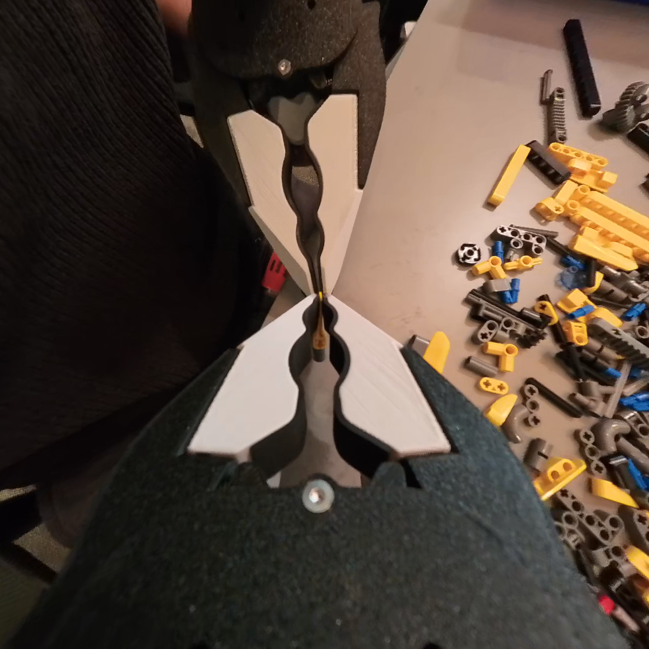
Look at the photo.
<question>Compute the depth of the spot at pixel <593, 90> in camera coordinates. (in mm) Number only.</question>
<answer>210</answer>
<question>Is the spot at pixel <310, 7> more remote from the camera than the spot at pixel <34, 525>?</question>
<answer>no</answer>
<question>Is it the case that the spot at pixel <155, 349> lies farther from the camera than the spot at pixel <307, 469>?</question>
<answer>yes</answer>
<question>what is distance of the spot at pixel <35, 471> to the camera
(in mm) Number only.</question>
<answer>212</answer>
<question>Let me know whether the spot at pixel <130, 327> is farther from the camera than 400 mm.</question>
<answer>no</answer>
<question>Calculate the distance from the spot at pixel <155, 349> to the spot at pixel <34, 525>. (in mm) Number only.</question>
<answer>235</answer>
